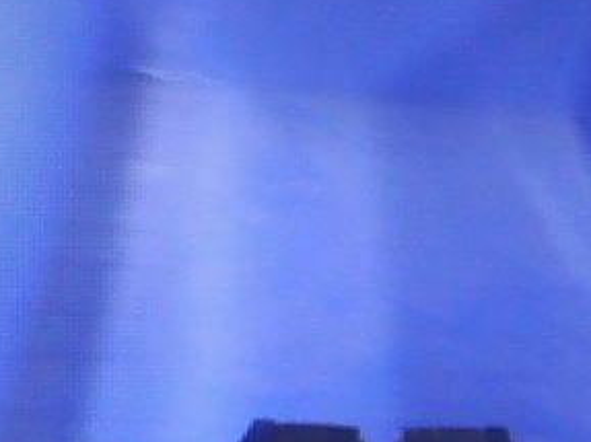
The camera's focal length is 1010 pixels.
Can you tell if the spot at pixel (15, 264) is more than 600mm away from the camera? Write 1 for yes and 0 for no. 0
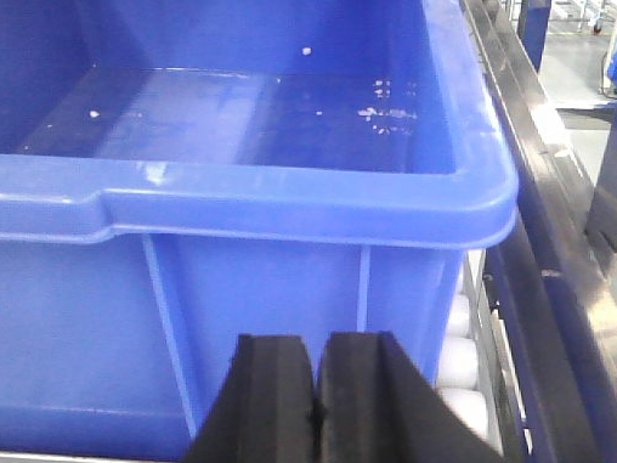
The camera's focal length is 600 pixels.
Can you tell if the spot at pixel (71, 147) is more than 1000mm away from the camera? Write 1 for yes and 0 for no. 0
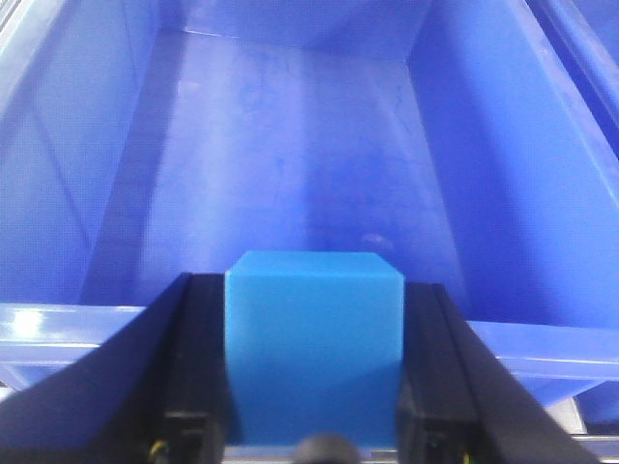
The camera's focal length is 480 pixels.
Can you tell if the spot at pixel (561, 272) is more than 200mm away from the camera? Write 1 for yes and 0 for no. 1
